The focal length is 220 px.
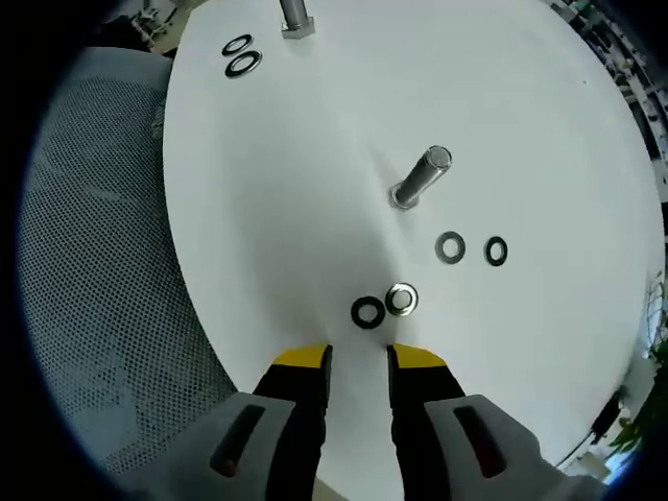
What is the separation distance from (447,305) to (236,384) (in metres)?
0.162

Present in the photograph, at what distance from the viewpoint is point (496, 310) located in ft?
0.415

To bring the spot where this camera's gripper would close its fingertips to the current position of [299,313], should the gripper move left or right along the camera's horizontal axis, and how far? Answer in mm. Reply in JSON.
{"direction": "left", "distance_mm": 42}

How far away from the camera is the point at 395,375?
8.1 cm

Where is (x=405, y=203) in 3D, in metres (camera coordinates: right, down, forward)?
(0.031, -0.026, 0.118)

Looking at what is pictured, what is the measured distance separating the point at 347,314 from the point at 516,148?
0.591 ft

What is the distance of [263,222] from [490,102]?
0.201 metres

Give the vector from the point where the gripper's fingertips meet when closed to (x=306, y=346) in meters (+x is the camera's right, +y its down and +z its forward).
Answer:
(-0.039, 0.005, 0.000)

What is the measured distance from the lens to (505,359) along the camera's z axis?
0.127 meters

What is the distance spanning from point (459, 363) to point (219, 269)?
0.177 meters

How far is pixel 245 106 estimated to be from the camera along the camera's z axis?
0.419 ft

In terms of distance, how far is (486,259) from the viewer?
0.413ft

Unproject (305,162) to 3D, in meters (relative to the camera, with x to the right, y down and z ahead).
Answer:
(-0.027, -0.054, 0.127)

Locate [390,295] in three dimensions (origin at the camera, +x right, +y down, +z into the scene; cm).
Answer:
(2.4, 2.7, 12.7)

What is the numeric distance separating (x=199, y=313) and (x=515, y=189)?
248mm

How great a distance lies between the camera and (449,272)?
0.127 m

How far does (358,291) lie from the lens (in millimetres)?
127

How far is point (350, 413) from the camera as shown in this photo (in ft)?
0.420

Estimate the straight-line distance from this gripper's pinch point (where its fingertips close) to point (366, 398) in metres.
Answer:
0.047

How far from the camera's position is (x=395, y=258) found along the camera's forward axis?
0.127m

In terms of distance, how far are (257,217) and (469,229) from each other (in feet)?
0.439

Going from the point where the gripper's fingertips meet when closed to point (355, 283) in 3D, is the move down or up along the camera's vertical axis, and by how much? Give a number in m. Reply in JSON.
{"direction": "up", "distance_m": 0.036}
